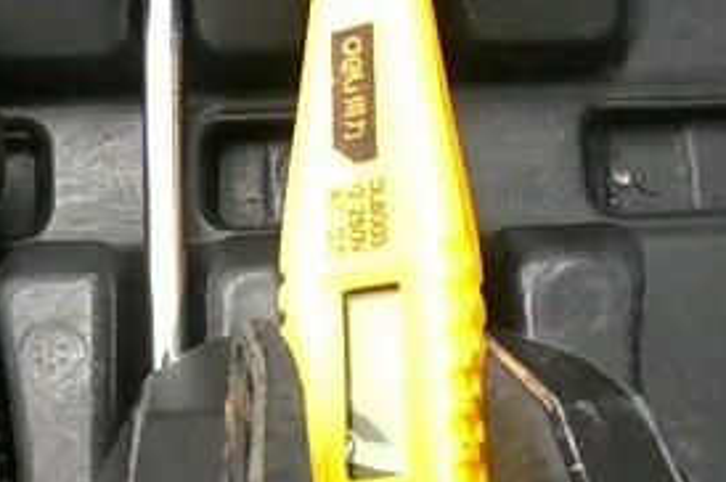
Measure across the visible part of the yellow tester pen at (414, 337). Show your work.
Physical span ~ 1.7 cm
Endpoints: (293, 347), (483, 332)
Apparent span = sqrt((483 - 293)**2 + (347 - 332)**2) = 191 px
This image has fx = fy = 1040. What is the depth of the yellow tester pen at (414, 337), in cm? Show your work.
Depth = focal length * physical span / apparent span = 1040 * 1.7 / 191 = 9.3 cm
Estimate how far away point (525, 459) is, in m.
0.080
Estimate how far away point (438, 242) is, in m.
0.094
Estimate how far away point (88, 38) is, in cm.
11.1
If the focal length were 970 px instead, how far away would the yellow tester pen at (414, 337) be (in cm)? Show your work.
Depth = focal length * physical span / apparent span = 970 * 1.7 / 191 = 8.6 cm
